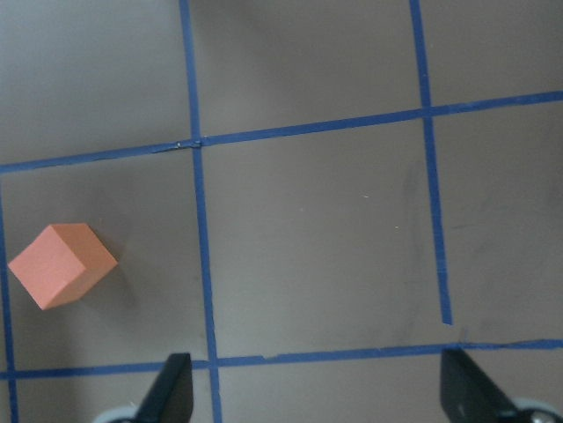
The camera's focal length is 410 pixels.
Q: Is the orange block located at (63,263) found on the right side of the jaws from the camera's view? (yes/no)
A: No.
Q: How far ahead along the tool axis is the orange block located at (63,263) from the TCP in centimetres?
A: 23
